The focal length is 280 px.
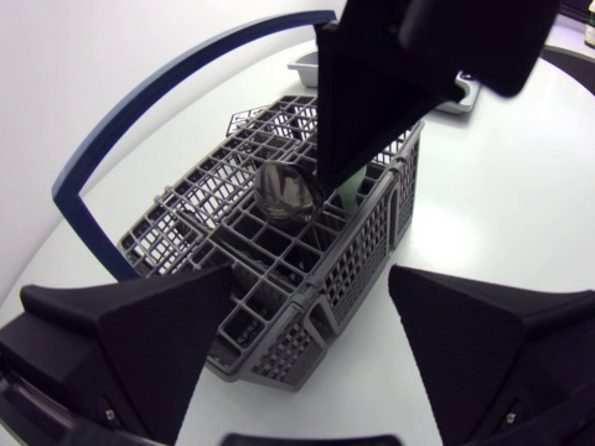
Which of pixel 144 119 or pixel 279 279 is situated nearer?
pixel 279 279

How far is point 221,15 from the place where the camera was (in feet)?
1.929

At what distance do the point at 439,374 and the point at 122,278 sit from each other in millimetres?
140

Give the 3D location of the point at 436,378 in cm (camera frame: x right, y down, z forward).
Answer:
(4.3, 5.1, 7.2)

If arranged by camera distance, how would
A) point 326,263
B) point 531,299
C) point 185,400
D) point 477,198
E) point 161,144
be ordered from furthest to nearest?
point 161,144 > point 477,198 > point 326,263 > point 185,400 > point 531,299

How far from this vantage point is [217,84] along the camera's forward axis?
0.696 metres

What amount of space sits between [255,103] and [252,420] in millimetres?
541

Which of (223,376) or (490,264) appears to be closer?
(223,376)

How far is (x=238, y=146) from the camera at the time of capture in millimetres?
227

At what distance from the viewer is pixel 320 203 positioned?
15.4cm

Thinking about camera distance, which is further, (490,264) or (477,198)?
(477,198)

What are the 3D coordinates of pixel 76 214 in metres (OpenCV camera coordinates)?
(-0.094, -0.001, 0.092)

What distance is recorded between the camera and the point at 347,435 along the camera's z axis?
6.71 inches

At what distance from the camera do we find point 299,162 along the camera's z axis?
0.634 feet

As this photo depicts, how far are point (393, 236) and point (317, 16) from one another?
18.2cm

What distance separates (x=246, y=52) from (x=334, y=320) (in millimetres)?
790

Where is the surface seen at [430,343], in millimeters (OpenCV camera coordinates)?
(41, 39, 76)

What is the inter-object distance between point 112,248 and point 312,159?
0.139m

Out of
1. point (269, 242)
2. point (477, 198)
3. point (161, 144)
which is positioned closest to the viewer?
point (269, 242)

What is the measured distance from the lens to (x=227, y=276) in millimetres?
107

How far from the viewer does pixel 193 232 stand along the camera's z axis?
0.177 metres

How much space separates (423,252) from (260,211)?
174 mm

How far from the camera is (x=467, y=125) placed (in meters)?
0.351
